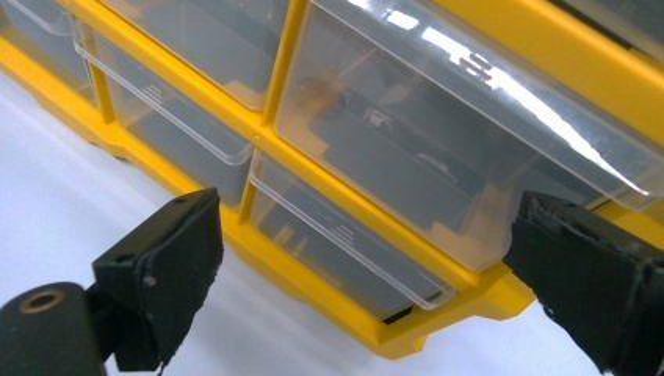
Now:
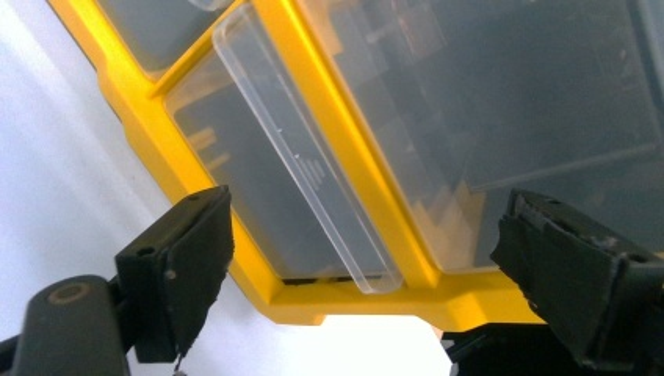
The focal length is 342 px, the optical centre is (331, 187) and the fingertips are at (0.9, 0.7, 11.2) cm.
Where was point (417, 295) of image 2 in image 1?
[467, 297]
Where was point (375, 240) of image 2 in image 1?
[416, 267]
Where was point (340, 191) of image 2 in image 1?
[370, 240]
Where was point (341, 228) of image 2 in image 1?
[385, 266]
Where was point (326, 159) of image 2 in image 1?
[349, 221]
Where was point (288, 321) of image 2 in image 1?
[399, 355]
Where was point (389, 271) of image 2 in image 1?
[440, 287]
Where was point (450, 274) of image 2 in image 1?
[482, 271]
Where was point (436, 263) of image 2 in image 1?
[466, 267]
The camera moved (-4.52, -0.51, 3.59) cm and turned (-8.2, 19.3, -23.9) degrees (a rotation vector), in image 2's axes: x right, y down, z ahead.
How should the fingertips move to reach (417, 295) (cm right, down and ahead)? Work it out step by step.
Same point in image 1: (467, 297)
Lens distortion: small
Without the rotation = (467, 297) rotated by (8.2, -19.3, 23.9) degrees = (305, 260)
Parallax in x = 305 - 417 = -112 px
Pixels from centre = 305 - 331 = -26 px
Depth = (focal length * move right - pixels from centre * move ahead) / parallax = (342 * (-4.52) - (-26) * 3.59) / (-112) = (-1545.84 - (-93.34)) / (-112) = -1452.5 / (-112) = 13.0 cm
Right of the camera = (x - centre x) * depth / focal length = (417 - 331) * 13.0 / 342 = 3.3 cm
Down from the camera = (y - centre y) * depth / focal length = (295 - 187) * 13.0 / 342 = 4.1 cm
From the fingertips = (right, down, depth) - fingertips = (3.3, 4.1, 13.0) - (0.9, 0.7, 11.2) = (2.4, 3.4, 1.8) cm
Would closing now pinch that exact spot? no
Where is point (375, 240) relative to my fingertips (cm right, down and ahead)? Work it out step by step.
Same point in image 1: (416, 267)
Lens distortion: small
Without the rotation = (416, 267) rotated by (8.2, -19.3, 23.9) degrees = (273, 220)
Parallax in x = 273 - 375 = -102 px
Pixels from centre = 273 - 331 = -58 px
Depth = (focal length * move right - pixels from centre * move ahead) / parallax = (342 * (-4.52) - (-58) * 3.59) / (-102) = (-1545.84 - (-208.22)) / (-102) = -1337.62 / (-102) = 13.1 cm
Right of the camera = (x - centre x) * depth / focal length = (375 - 331) * 13.1 / 342 = 1.7 cm
Down from the camera = (y - centre y) * depth / focal length = (240 - 187) * 13.1 / 342 = 2.0 cm
From the fingertips = (right, down, depth) - fingertips = (1.7, 2.0, 13.1) - (0.9, 0.7, 11.2) = (0.8, 1.3, 1.9) cm
Would closing now pinch that exact spot? no
